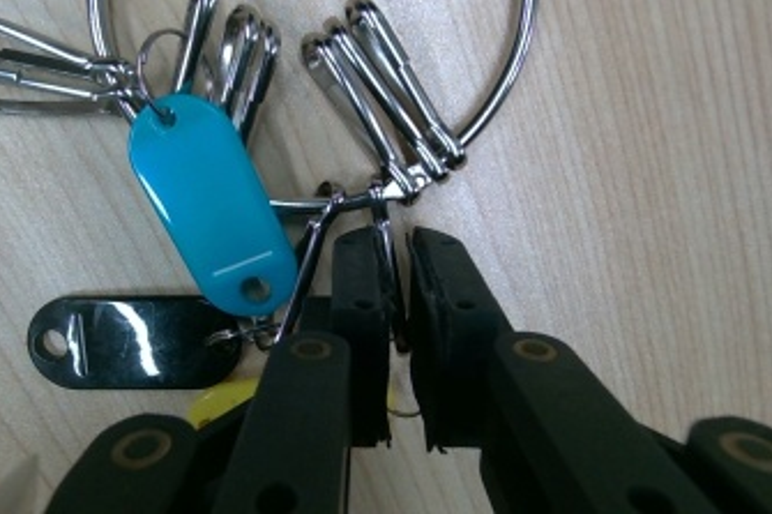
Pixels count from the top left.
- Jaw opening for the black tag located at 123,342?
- 2.1 centimetres.
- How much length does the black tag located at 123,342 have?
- 4.8 centimetres.
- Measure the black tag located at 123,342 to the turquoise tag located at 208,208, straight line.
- 3.9 centimetres.
